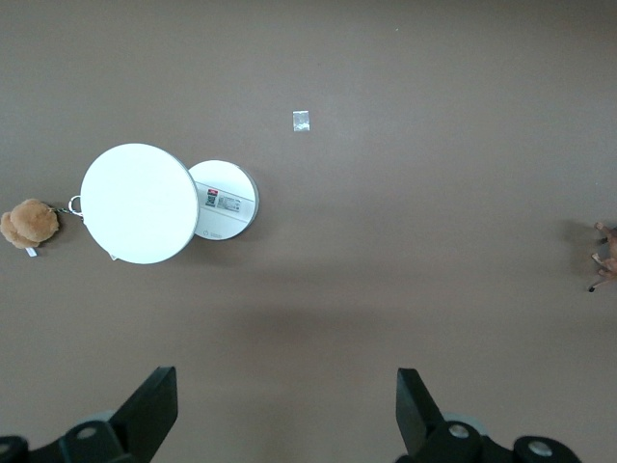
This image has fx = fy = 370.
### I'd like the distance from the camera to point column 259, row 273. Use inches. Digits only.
23.5

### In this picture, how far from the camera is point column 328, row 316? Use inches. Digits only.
23.9

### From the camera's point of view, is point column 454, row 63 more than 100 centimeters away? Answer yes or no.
no

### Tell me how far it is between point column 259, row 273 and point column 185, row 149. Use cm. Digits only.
22.5

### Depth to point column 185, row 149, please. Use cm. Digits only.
57.3

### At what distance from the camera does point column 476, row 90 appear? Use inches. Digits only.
22.0

